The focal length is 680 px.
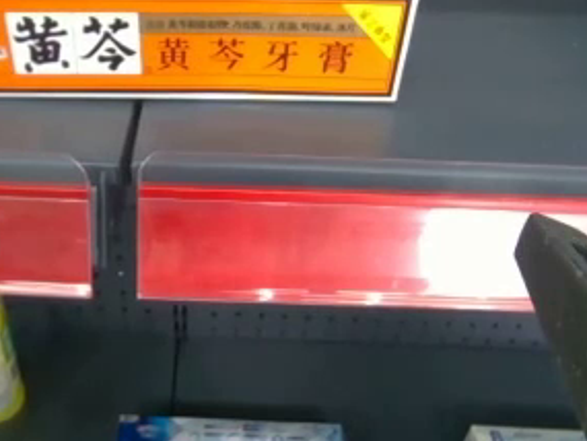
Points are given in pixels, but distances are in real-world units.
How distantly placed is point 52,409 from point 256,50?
19.65 inches

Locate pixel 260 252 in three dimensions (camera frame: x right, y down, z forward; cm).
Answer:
(-1.3, 1.2, 24.3)

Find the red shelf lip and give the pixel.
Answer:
[410, 244]

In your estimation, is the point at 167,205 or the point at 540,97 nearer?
the point at 167,205

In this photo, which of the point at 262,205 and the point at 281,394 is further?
the point at 281,394

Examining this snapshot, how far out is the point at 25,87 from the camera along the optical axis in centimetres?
26.2

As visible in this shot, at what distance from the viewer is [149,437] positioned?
58.7 cm

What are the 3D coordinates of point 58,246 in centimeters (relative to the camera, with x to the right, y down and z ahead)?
(-8.5, 0.9, 23.5)

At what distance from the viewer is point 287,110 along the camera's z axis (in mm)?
274

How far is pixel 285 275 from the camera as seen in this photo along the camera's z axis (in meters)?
0.247

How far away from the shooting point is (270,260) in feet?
0.803

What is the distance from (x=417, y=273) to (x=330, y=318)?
0.490 meters

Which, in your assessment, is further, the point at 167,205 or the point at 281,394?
the point at 281,394

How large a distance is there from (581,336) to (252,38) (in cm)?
18.4

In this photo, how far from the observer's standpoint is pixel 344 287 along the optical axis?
250 mm

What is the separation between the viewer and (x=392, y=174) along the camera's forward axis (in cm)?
24.4

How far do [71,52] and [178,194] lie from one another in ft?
0.247

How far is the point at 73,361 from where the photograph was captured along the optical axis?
67.4 cm
